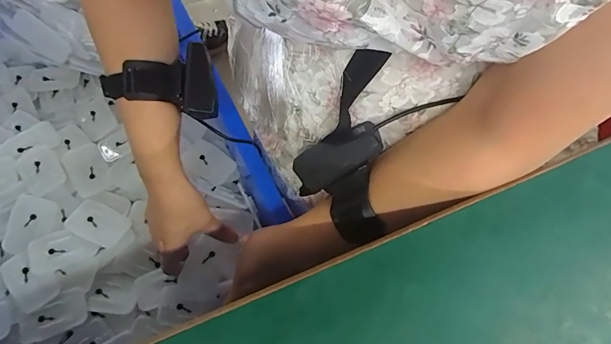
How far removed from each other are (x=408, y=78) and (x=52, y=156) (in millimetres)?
443

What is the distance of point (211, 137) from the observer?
52.5cm

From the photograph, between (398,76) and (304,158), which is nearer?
(398,76)

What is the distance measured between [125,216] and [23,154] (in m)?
0.154

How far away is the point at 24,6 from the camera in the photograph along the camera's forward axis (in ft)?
1.522

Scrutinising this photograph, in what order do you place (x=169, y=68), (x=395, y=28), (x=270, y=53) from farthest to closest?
(x=169, y=68) > (x=270, y=53) > (x=395, y=28)

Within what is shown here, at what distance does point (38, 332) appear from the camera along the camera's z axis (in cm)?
40.3

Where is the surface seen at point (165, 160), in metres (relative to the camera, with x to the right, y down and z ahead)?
(-0.133, -0.011, 0.360)

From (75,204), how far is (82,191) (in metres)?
0.018

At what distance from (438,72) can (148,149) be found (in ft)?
0.849

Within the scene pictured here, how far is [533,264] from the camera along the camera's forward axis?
467mm

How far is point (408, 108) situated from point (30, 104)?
520 millimetres

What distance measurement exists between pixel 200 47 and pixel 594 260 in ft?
1.609

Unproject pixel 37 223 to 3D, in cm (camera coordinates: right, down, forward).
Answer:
(-30.9, 5.9, 43.8)

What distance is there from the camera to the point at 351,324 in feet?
1.646

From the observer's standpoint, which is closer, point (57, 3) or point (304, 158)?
point (304, 158)

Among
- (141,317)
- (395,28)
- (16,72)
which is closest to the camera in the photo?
(395,28)

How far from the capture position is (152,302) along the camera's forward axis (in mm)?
433

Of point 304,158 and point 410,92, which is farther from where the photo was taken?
point 304,158

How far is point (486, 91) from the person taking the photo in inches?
10.02

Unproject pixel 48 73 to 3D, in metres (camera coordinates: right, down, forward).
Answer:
(-0.373, -0.144, 0.552)

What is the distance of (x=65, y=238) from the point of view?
1.436 feet
